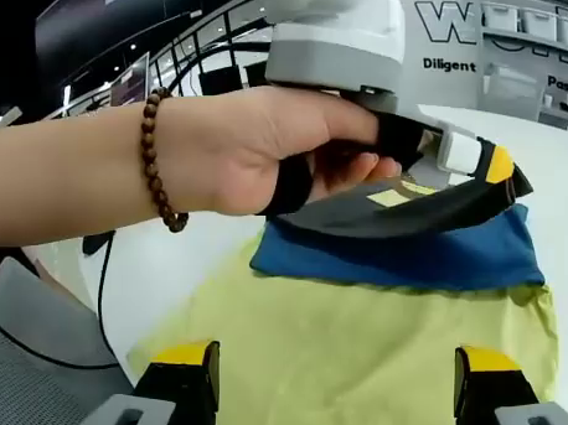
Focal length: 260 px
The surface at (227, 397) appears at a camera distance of 16.7 centimetres.
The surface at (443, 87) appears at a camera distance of 203.1 centimetres.
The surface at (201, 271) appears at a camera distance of 31.3 centimetres.
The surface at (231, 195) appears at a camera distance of 12.1 centimetres.
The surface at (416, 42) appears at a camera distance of 195.7 centimetres.
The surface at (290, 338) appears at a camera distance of 20.3 centimetres.
